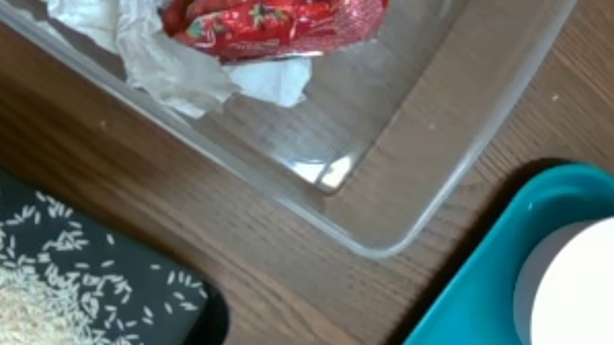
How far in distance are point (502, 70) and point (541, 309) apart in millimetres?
168

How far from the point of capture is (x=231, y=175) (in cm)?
37.5

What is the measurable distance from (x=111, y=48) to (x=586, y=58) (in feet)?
0.919

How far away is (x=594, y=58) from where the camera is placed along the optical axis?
407 mm

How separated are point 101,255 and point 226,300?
7.2 cm

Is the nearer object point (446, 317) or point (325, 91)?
point (325, 91)

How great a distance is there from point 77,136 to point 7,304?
94 mm

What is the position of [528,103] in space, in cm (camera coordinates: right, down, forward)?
(13.6, -4.2, 40.2)

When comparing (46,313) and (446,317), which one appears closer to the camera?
(46,313)

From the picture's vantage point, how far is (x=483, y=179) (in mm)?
401

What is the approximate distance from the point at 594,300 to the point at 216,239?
0.236 meters

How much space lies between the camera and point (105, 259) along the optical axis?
0.362 metres

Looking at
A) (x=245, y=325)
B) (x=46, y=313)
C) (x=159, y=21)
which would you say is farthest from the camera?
(x=245, y=325)

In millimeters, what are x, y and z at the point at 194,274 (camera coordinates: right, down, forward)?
(-61, 56, 371)

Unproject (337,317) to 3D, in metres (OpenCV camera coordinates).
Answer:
(0.019, 0.086, 0.394)

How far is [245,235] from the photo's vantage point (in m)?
0.379

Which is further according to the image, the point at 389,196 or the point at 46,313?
the point at 389,196

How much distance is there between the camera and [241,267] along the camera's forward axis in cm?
38.0

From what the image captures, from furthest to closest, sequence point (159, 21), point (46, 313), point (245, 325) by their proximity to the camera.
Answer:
point (245, 325), point (46, 313), point (159, 21)

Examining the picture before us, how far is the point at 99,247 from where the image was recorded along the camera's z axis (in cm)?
36.1

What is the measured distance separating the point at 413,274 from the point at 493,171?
0.261 feet

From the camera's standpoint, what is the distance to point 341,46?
34.2 centimetres

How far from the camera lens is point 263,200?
0.379 m
